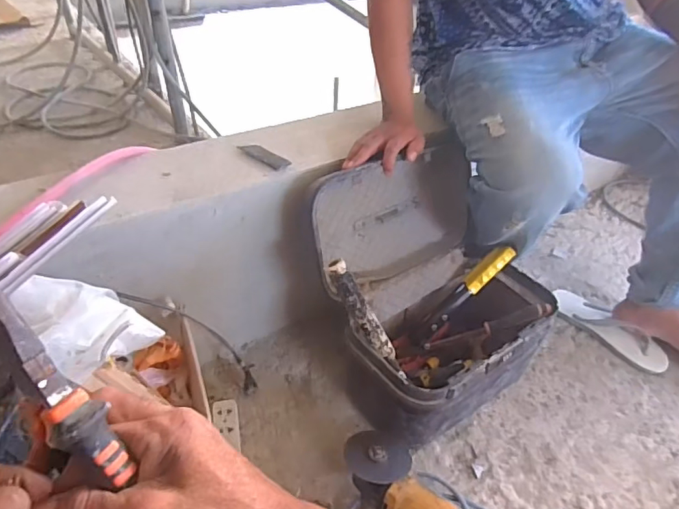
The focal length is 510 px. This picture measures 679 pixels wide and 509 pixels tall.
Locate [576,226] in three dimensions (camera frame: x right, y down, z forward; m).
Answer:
(0.618, -0.072, 1.316)

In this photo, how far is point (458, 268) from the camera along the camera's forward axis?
920 mm

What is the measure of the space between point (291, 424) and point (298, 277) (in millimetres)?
253

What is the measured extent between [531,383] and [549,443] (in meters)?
0.119

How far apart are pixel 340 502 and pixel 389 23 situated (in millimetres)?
754

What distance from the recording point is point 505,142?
0.762 metres

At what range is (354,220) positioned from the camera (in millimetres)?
861

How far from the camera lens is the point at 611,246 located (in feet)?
4.105

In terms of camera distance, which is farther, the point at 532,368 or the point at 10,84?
the point at 10,84

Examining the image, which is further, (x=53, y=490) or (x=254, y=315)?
(x=254, y=315)

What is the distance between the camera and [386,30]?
2.738ft

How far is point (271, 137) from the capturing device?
2.854 ft

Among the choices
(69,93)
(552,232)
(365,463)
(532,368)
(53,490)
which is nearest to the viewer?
(53,490)

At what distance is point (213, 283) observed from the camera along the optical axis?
0.846 metres

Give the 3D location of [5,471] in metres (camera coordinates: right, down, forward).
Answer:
(-0.154, 0.100, 0.233)

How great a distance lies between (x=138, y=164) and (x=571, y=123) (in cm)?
65.1

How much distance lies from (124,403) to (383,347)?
0.549 metres

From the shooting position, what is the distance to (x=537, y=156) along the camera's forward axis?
28.36 inches

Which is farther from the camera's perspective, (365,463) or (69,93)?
(69,93)

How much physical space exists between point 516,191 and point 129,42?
5.122 feet

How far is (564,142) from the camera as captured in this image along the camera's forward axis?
732mm

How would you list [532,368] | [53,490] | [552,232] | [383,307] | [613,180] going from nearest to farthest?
[53,490] → [383,307] → [532,368] → [552,232] → [613,180]

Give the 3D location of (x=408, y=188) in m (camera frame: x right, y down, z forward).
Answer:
(0.125, -0.119, 0.914)
